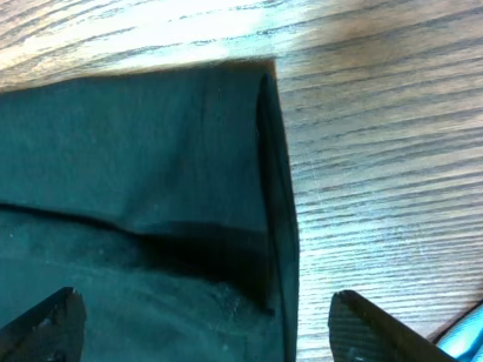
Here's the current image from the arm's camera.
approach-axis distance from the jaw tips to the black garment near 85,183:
7.5 cm
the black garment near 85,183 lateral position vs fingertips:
left 5.2 cm
